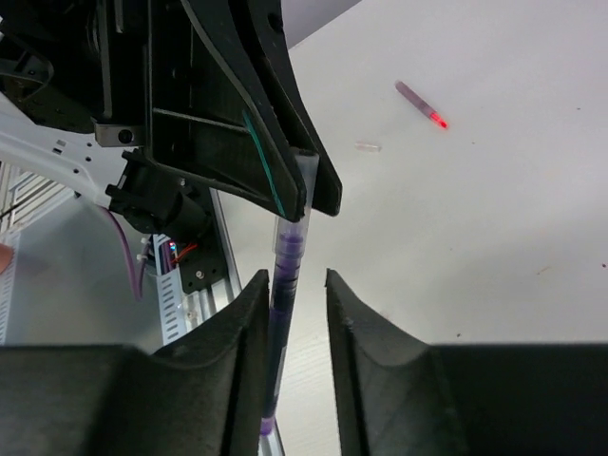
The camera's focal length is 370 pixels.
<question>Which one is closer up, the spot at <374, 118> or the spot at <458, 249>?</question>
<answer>the spot at <458, 249></answer>
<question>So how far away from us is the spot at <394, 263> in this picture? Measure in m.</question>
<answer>0.403 m</answer>
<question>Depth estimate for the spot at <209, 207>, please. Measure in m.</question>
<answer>0.549 m</answer>
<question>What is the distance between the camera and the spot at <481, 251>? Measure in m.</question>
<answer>0.369 m</answer>
